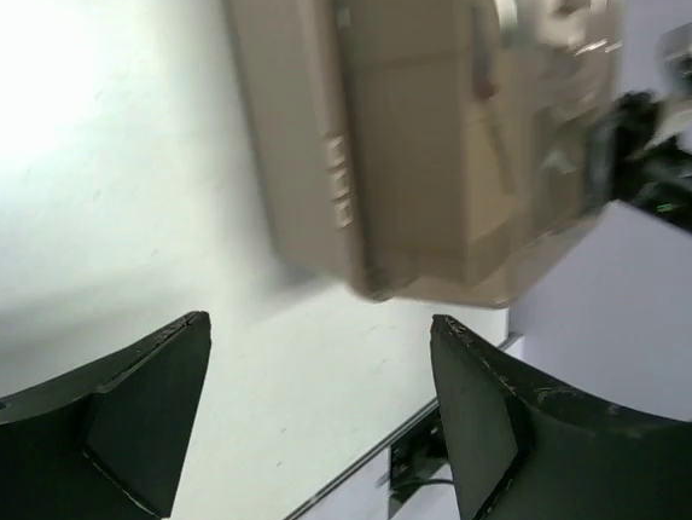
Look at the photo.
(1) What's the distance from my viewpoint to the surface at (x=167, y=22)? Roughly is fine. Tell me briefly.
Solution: Close to 32 cm.
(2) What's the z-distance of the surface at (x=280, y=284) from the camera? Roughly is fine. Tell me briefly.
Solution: The camera is 43 cm from the surface at (x=280, y=284).
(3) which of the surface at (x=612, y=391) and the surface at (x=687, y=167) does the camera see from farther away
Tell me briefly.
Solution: The surface at (x=612, y=391) sits farther back.
